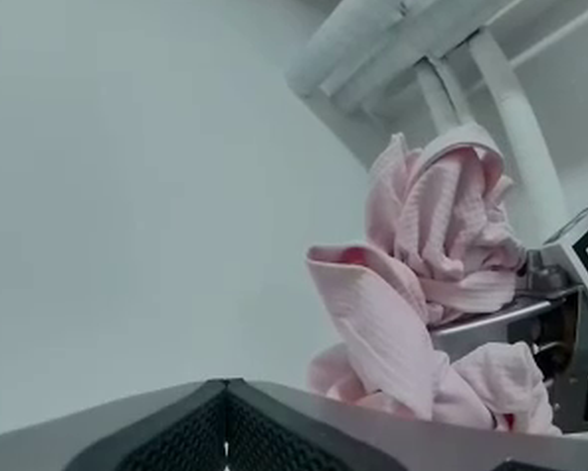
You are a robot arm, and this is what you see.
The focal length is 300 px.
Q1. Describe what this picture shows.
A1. A dark gripper at the bottom edge faces crumpled pink cloth bunched around metal equipment, with a plain pale surface on the left and whitish tubes or bars at the upper right.

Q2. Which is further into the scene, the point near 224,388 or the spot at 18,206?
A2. The spot at 18,206 is deeper.

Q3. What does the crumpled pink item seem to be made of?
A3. Soft textured fabric

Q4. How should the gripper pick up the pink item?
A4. Pinch a loose fold that sticks out and lift it slowly so it doesn't snag on the metal parts beside it.

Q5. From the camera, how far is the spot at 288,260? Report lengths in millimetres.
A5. The depth is 717 millimeters.

